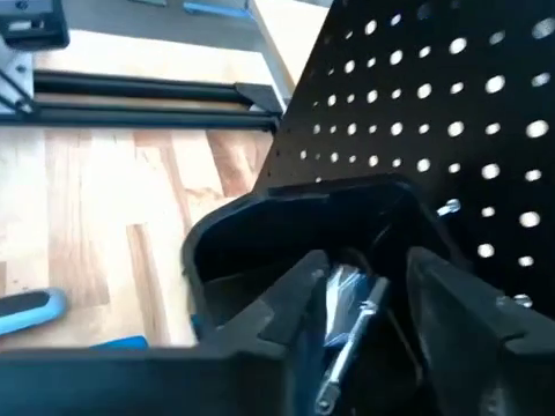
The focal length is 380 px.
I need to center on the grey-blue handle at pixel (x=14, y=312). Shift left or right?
left
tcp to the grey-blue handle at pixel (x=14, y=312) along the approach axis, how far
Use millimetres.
142 mm
